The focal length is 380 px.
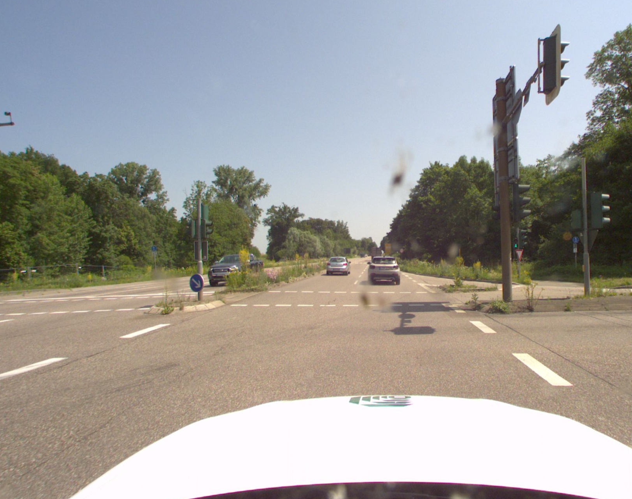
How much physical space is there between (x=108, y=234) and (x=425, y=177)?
2452 inches

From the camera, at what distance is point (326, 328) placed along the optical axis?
8.23 m

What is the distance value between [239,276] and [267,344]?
1100 centimetres

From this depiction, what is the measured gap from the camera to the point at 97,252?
78946 millimetres

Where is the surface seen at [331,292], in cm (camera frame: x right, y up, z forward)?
(78, -184, 1635)

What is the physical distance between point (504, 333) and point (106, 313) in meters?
11.6

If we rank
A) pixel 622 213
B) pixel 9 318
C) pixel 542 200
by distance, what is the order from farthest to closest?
1. pixel 542 200
2. pixel 622 213
3. pixel 9 318

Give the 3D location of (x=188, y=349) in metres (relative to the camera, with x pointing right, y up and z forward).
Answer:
(-2.08, -1.68, 6.87)

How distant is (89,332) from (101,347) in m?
2.14

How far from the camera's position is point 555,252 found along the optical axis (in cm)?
2649

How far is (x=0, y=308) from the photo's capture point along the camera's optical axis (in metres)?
17.0

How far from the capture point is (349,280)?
2484 cm

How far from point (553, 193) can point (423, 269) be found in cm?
1630

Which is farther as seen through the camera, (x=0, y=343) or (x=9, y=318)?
(x=9, y=318)

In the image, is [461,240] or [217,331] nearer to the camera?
[217,331]

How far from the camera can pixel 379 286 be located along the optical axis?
65.8ft

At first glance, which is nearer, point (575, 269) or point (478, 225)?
point (575, 269)

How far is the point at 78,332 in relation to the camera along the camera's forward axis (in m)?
9.30

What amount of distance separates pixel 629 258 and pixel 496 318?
21127 millimetres

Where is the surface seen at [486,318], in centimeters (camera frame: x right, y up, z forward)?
(425, -170, 883)

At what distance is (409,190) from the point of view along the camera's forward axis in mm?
55628

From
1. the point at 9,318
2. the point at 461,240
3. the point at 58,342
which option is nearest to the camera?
the point at 58,342

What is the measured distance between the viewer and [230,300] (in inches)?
566
